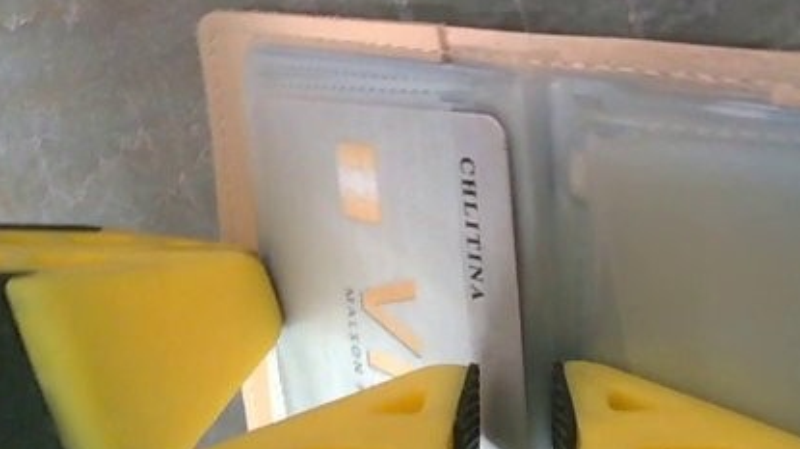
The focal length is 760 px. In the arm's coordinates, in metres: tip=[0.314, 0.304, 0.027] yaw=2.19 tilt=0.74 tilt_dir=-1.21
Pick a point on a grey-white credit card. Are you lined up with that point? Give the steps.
Grey-white credit card: at (382, 201)
Spot straight below the gripper: (524, 390)
Offset right in the image ≈ -0.027 m
Offset up in the image ≈ 0.018 m
Image right, in the arm's axes = (cos(yaw), sin(yaw)) = (cos(2.19), sin(2.19)) = (-0.580, 0.814)
Image up, in the arm's axes = (-sin(yaw), cos(yaw)) = (-0.814, -0.580)
Move = offset right × image right + offset up × image up = -0.027 × (-0.580, 0.814) + 0.018 × (-0.814, -0.580) = (0.001, -0.032) m
Goal = tip + move = (0.314, 0.304) + (0.001, -0.032) = (0.315, 0.272) m
Distance to move = √(0.001² + (-0.032)²) = 0.032 m
Lined up (within 0.02 m)? 0.032 ≥ 0.02, so no
